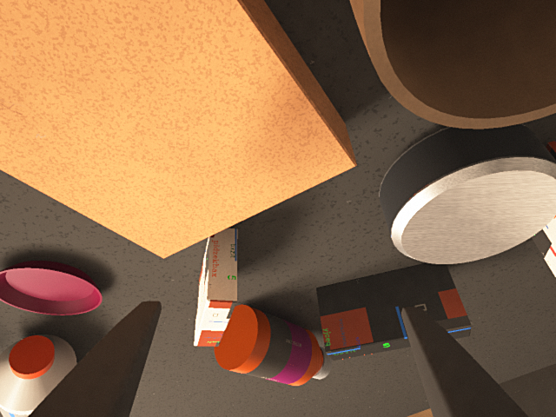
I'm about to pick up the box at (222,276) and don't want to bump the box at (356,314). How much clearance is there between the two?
About 7.8 centimetres

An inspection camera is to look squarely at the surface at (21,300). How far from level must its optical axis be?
About 37°

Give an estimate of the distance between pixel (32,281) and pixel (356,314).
About 23.6 centimetres

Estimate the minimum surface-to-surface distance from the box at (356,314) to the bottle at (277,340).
About 3.4 centimetres

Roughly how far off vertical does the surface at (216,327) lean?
About 90°

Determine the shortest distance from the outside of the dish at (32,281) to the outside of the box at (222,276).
About 6.8 centimetres

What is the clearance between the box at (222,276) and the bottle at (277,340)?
About 3.9 centimetres

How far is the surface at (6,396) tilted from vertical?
About 46°

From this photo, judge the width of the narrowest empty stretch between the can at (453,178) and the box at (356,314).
About 5.3 centimetres

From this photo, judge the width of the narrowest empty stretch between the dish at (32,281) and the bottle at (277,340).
About 9.8 centimetres

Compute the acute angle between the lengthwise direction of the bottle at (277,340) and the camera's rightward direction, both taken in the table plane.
About 48°

